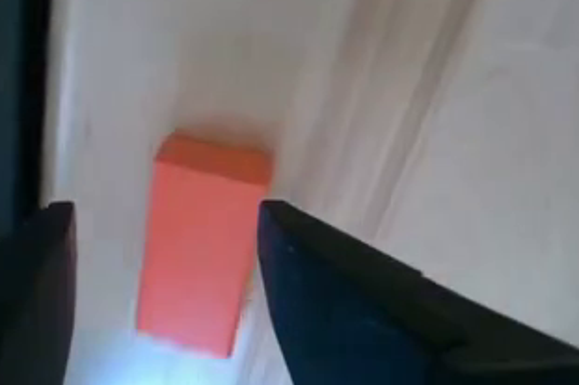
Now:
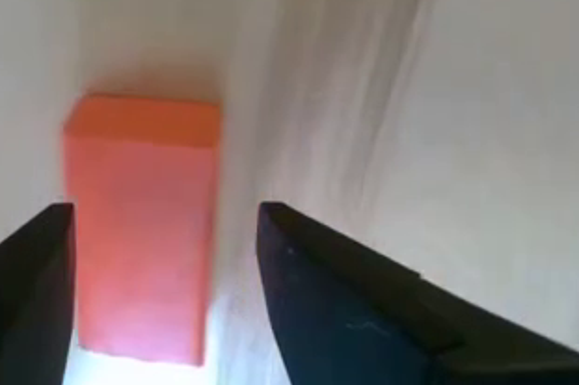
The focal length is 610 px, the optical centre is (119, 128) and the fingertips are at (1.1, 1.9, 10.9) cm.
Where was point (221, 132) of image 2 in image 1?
[272, 174]
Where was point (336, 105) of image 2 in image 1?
[361, 166]
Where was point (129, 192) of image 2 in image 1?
[199, 207]
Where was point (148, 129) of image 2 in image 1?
[217, 164]
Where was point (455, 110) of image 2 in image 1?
[451, 183]
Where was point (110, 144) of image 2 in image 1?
[188, 173]
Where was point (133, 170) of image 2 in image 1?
[204, 192]
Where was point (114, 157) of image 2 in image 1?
[190, 183]
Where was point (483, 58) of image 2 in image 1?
[475, 148]
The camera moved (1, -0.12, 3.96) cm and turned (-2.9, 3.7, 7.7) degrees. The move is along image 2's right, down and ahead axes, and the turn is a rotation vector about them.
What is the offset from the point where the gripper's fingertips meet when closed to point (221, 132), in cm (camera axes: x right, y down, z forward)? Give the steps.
Same point in image 1: (272, 174)
Lens distortion: small, but the parallax is too slight for a reliable depth
Estimated depth ≈ 11.8 cm
Right of the camera = (x − centre x) × depth / focal length = (221 − 119) × 11.8 / 610 = 2.0 cm
Down from the camera = (y − centre y) × depth / focal length = (132 − 128) × 11.8 / 610 = 0.1 cm
From the fingertips = (right, down, depth) − fingertips = (2.0, 0.1, 11.8) − (1.1, 1.9, 10.9) = (0.9, -1.8, 0.9) cm
Between the fingers? maybe
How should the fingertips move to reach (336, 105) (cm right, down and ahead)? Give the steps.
Same point in image 1: (361, 166)
Lens distortion: small, but the parallax is too slight for a reliable depth
Estimated depth ≈ 10.8 cm
Right of the camera = (x − centre x) × depth / focal length = (336 − 119) × 10.8 / 610 = 3.8 cm
Down from the camera = (y − centre y) × depth / focal length = (105 − 128) × 10.8 / 610 = -0.4 cm
From the fingertips = (right, down, depth) − fingertips = (3.8, -0.4, 10.8) − (1.1, 1.9, 10.9) = (2.7, -2.3, -0.1) cm
Between the fingers? no
